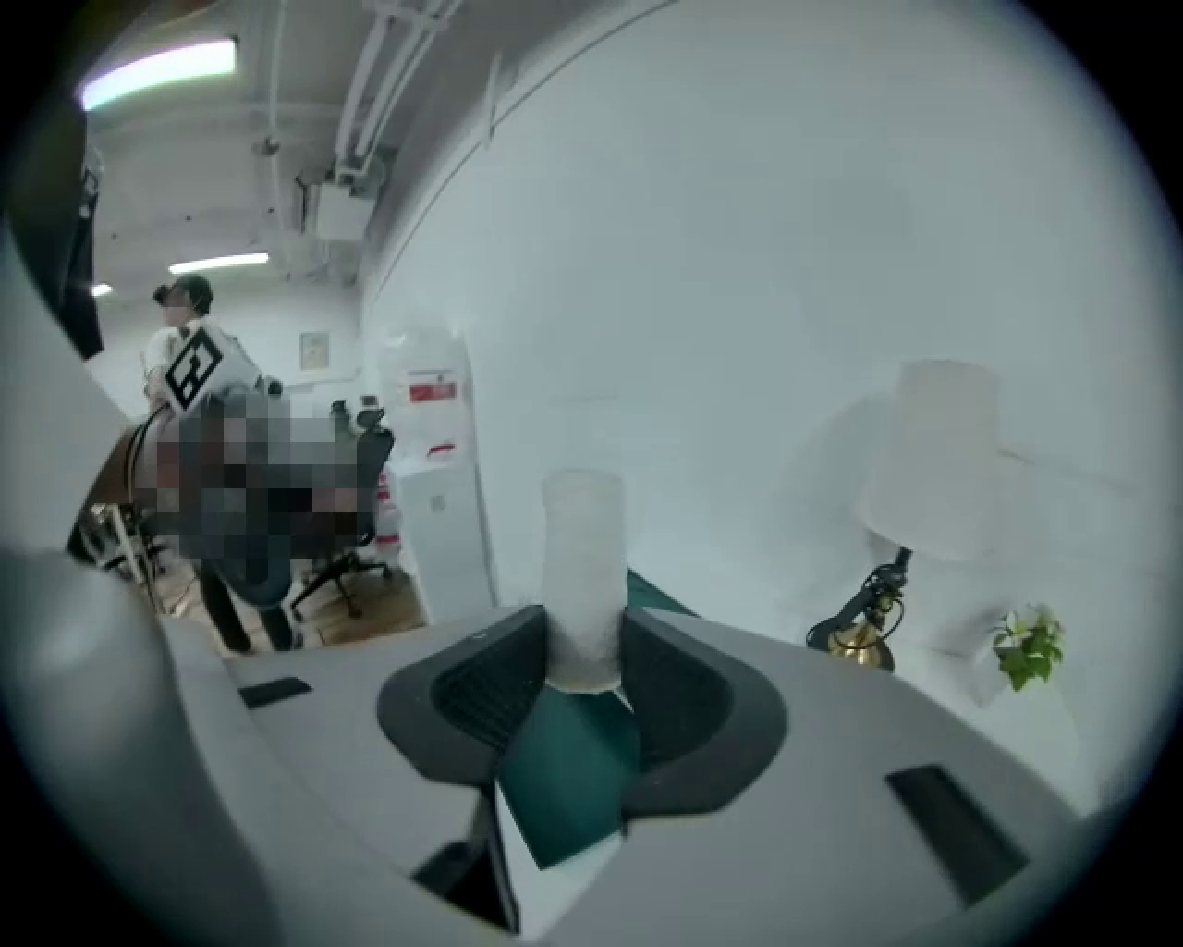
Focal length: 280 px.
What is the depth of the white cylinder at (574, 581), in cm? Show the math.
True size ≈ 3.2 cm
Endpoints: (544, 581), (625, 581)
Size in pixels = 625 - 544 = 81 px
Distance from the camera = focal length · true size / size in pixels = 280 · 3.2 / 81 = 11.1 cm
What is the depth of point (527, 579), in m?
0.961
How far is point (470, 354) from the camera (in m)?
0.954
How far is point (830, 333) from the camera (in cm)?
29.5
